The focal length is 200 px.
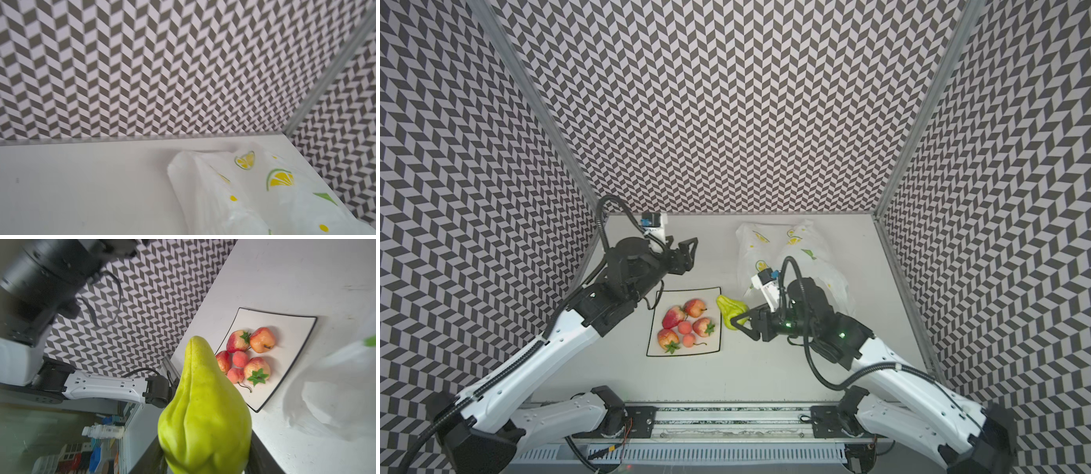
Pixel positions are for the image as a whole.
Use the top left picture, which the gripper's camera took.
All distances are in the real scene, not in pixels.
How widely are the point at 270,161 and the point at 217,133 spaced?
29.9 centimetres

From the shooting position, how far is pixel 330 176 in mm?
726

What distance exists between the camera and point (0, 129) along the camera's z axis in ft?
1.462

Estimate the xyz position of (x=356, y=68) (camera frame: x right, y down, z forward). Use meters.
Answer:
(0.516, -0.138, 0.674)

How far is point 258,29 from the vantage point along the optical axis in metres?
0.550

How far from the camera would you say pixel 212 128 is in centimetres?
70.7

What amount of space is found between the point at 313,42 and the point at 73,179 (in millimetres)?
738

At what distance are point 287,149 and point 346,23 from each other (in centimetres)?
39.7

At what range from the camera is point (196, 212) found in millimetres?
343

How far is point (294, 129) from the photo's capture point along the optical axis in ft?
2.768

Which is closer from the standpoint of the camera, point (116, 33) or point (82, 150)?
point (116, 33)

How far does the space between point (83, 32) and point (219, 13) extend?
30.0 centimetres

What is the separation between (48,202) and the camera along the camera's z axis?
376 mm

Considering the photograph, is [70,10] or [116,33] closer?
[70,10]

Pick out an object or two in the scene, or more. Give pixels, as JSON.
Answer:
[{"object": "plastic bag", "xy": [270, 223]}]

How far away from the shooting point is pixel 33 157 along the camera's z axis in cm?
43.8

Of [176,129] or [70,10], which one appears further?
[176,129]

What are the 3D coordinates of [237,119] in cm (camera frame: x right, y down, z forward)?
(17.3, 1.3, 72.6)
